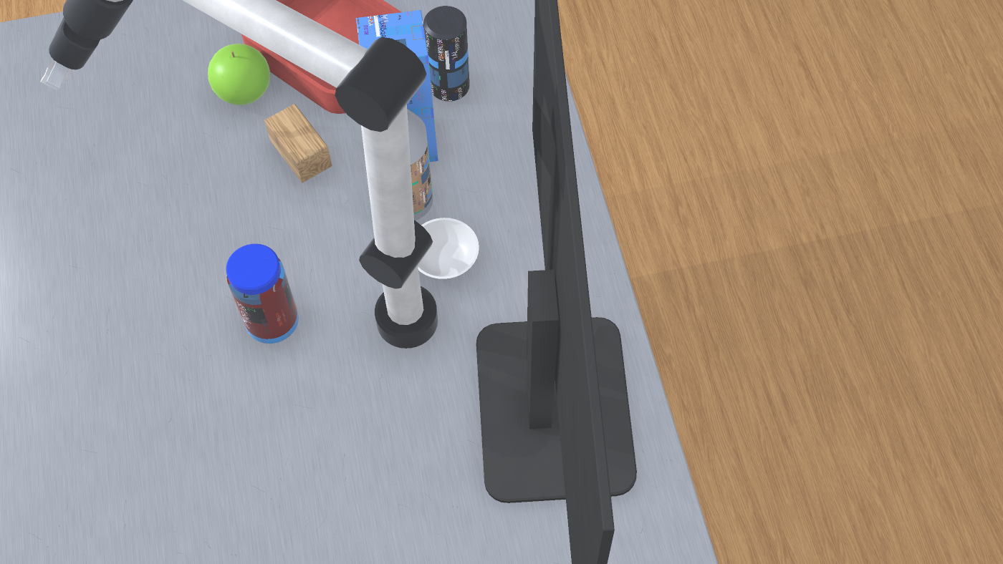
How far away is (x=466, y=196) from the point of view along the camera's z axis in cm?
162.8

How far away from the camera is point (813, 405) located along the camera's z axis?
2367 millimetres

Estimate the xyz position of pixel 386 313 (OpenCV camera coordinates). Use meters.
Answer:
(-0.134, 0.036, 1.511)

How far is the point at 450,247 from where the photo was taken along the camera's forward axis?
5.212 ft

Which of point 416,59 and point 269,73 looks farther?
point 269,73

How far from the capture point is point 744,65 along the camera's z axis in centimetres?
273.9

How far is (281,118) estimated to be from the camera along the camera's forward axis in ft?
5.35

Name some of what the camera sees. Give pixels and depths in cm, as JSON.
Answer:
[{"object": "monitor", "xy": [557, 349], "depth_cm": 129.6}, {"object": "jar", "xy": [262, 293], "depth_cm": 142.9}]

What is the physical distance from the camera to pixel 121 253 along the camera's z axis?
159.3cm

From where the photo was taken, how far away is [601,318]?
1533mm

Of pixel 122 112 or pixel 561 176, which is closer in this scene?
pixel 561 176

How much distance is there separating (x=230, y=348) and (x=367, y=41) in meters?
0.39

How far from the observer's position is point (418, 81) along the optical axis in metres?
1.12

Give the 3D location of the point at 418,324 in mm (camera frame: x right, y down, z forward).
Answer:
(-97, 49, 1504)

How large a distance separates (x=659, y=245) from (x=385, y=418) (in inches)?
45.57

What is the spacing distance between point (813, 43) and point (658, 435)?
154.1 cm

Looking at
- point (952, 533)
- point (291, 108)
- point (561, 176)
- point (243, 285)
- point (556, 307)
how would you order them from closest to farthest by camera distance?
point (561, 176) → point (556, 307) → point (243, 285) → point (291, 108) → point (952, 533)

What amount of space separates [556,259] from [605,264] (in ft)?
1.16
